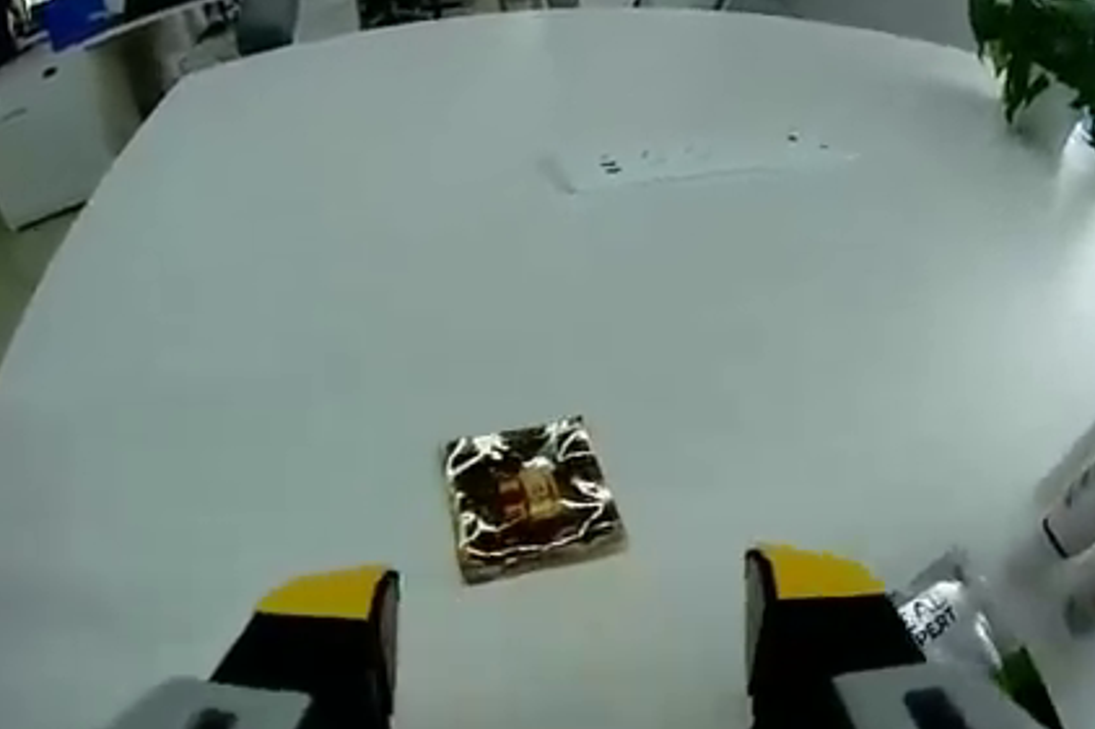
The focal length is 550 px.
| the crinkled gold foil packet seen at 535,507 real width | 6 centimetres. |
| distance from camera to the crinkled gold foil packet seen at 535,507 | 21 centimetres. |
